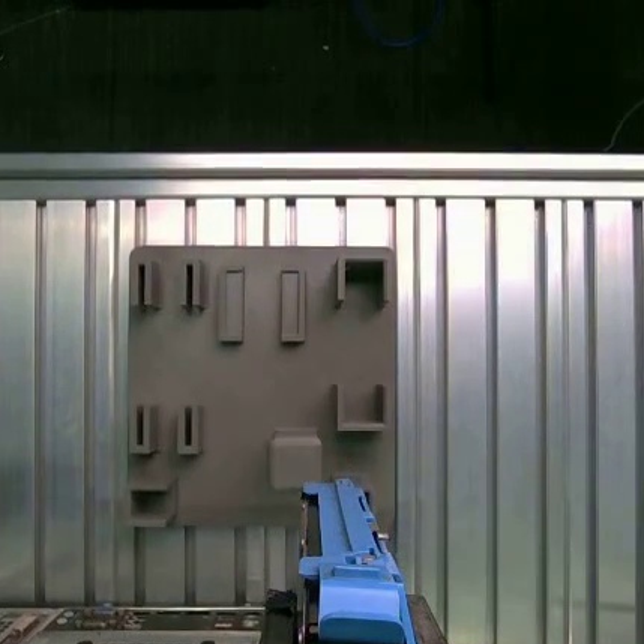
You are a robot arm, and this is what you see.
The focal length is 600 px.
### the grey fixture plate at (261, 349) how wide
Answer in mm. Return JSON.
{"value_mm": 202}

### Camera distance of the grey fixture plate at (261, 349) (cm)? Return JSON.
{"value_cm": 45.7}

